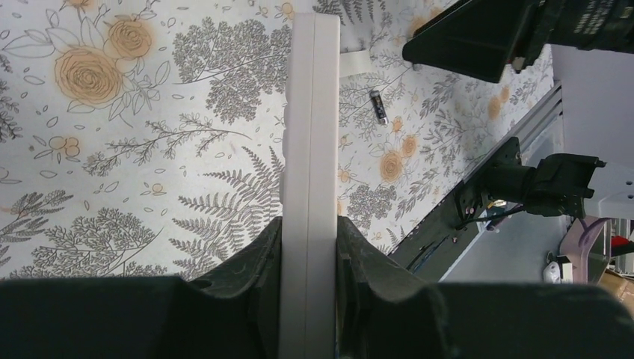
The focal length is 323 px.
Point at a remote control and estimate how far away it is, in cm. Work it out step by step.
Position in the image: (310, 112)
Edges: (282, 185), (336, 186)
Apparent span = √((336 - 282)² + (186 - 185)²) = 54 px
Physical span ≈ 1.9 cm
Depth = focal length × physical span / apparent span = 323 × 1.9 / 54 = 11.4 cm
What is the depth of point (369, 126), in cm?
38.7
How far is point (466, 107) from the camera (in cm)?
49.6
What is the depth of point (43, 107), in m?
0.215
